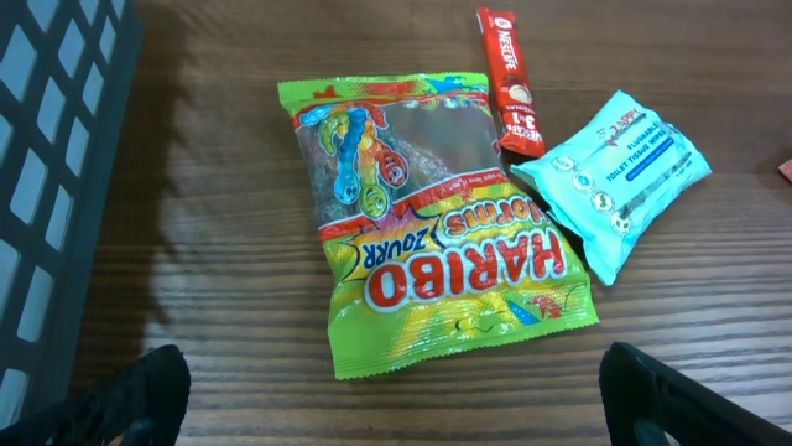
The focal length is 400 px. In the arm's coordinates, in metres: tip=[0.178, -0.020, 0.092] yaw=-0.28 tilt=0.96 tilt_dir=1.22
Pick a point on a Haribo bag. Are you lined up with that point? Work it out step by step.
Haribo bag: at (460, 276)
Spot straight below the gripper: (370, 403)
Offset right in the image: about 0.041 m
Offset up in the image: about 0.054 m
Image right, in the arm's axes = (cos(yaw), sin(yaw)) = (cos(-0.28), sin(-0.28)) = (0.961, -0.276)
Image up, in the arm's axes = (-sin(yaw), cos(yaw)) = (0.276, 0.961)
Move = offset right * image right + offset up * image up = 0.041 * (0.961, -0.276) + 0.054 * (0.276, 0.961) = (0.054, 0.041) m
Target = tip + move = (0.178, -0.020) + (0.054, 0.041) = (0.232, 0.021) m
Length of the move = sqrt(0.054^2 + 0.041^2) = 0.068 m
Lined up (within 0.02 m)? 0.068 >= 0.02, so no
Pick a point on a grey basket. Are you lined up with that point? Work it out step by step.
Grey basket: at (69, 39)
Spot straight below the gripper: (370, 403)
Offset right in the image: about -0.153 m
Offset up in the image: about 0.151 m
Image right, in the arm's axes = (cos(yaw), sin(yaw)) = (cos(-0.28), sin(-0.28)) = (0.961, -0.276)
Image up, in the arm's axes = (-sin(yaw), cos(yaw)) = (0.276, 0.961)
Move = offset right * image right + offset up * image up = -0.153 * (0.961, -0.276) + 0.151 * (0.276, 0.961) = (-0.105, 0.187) m
Target = tip + move = (0.178, -0.020) + (-0.105, 0.187) = (0.073, 0.167) m
Length of the move = sqrt((-0.105)^2 + 0.187^2) = 0.214 m
Lined up (within 0.02 m)? 0.214 >= 0.02, so no
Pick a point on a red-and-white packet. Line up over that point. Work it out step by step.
Red-and-white packet: at (521, 140)
Spot straight below the gripper: (370, 403)
Offset right in the image: about 0.092 m
Offset up in the image: about 0.155 m
Image right, in the arm's axes = (cos(yaw), sin(yaw)) = (cos(-0.28), sin(-0.28)) = (0.961, -0.276)
Image up, in the arm's axes = (-sin(yaw), cos(yaw)) = (0.276, 0.961)
Move = offset right * image right + offset up * image up = 0.092 * (0.961, -0.276) + 0.155 * (0.276, 0.961) = (0.131, 0.124) m
Target = tip + move = (0.178, -0.020) + (0.131, 0.124) = (0.309, 0.104) m
Length of the move = sqrt(0.131^2 + 0.124^2) = 0.180 m
Already lined up (within 0.02 m)? 0.180 >= 0.02, so no
